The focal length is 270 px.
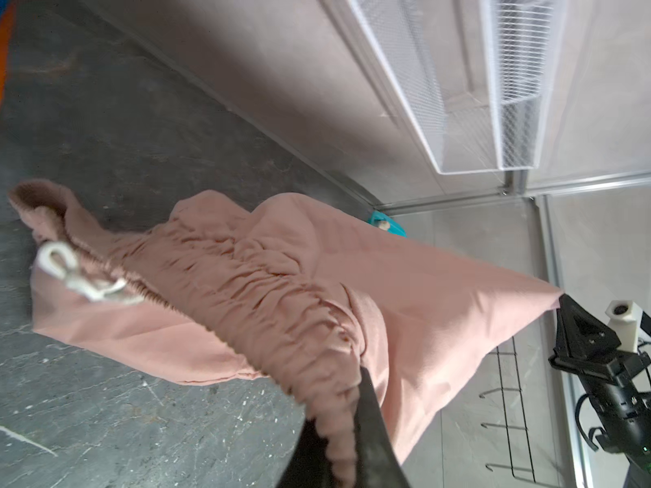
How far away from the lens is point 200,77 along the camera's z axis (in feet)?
1.307

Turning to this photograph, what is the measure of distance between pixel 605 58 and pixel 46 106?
2.081 ft

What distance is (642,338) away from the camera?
371mm

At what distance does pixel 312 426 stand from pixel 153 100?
406 mm

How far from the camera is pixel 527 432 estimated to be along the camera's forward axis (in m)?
0.630

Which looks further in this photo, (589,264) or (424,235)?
(424,235)

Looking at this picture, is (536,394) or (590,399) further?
(536,394)

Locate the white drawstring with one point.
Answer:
(77, 279)

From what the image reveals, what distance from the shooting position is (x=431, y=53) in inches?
13.52

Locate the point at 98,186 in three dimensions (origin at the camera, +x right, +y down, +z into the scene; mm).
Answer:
(-236, -57, 302)

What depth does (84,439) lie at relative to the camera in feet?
0.939

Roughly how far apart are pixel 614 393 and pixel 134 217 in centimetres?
64.8

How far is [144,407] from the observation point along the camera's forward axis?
32.8 cm

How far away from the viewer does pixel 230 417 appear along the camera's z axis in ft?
1.370

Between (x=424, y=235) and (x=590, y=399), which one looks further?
(x=424, y=235)

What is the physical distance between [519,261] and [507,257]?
31mm

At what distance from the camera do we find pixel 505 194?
2.345 feet

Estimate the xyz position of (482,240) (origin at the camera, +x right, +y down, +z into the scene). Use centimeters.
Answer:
(45.7, -1.1, 75.9)
